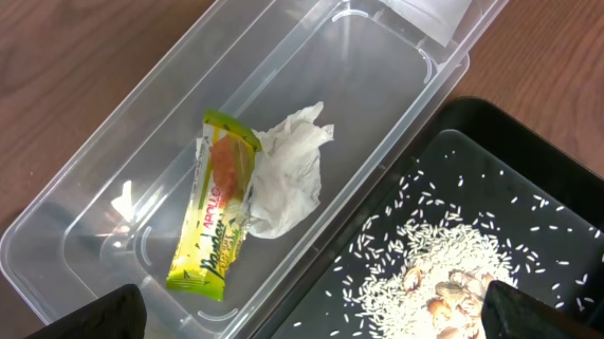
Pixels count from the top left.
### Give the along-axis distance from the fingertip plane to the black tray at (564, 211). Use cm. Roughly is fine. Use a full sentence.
Counting only the direction the gripper points, the black tray at (564, 211) is ahead of the jaw tips by 16 centimeters.

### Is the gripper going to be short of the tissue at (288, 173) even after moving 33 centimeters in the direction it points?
no

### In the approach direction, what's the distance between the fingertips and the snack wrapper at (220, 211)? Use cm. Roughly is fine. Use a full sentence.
Ignoring sideways offset, the snack wrapper at (220, 211) is ahead of the fingertips along the gripper's pointing direction by 14 centimeters.

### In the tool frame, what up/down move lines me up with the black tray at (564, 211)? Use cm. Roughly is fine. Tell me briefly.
Shift 5 centimeters down.

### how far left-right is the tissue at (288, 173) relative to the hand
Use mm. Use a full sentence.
The left/right gap between the gripper fingers and the tissue at (288, 173) measures 15 millimeters to the left.

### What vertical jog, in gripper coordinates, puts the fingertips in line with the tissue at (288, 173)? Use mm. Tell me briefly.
Go 25 millimeters down.

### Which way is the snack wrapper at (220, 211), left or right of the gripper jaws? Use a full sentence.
With respect to the fingers, the snack wrapper at (220, 211) is located on the left.

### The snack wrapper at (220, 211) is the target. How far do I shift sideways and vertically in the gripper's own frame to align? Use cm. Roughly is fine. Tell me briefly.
It's 6 centimeters to the left and 4 centimeters down.

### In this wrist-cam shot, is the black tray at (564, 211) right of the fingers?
yes

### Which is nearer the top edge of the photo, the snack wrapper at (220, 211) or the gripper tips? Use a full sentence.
The snack wrapper at (220, 211) is nearer the top of the photo than the gripper tips.

